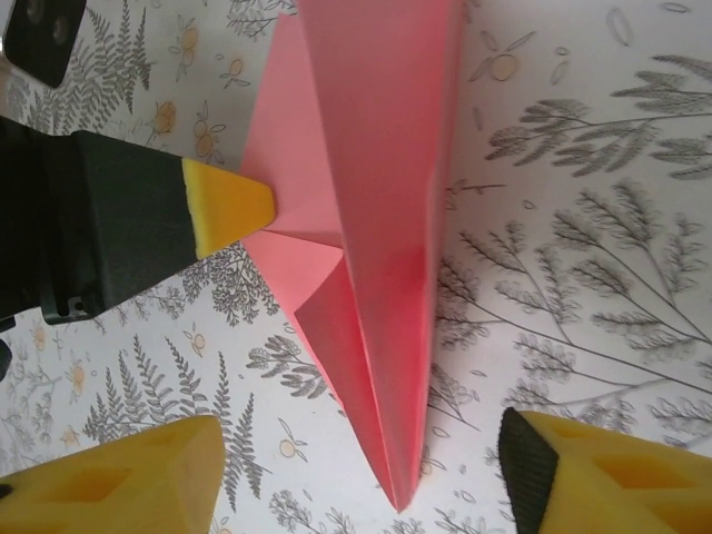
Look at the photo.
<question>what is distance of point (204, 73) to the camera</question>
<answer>around 22.7 cm</answer>
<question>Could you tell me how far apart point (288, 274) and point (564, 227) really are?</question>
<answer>around 10.5 cm</answer>
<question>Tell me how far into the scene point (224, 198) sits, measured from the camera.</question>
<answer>around 15.7 cm</answer>
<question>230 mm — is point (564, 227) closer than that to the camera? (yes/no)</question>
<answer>yes</answer>
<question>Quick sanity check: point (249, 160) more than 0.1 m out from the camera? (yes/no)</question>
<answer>yes</answer>
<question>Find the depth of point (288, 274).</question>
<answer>around 18.1 cm</answer>
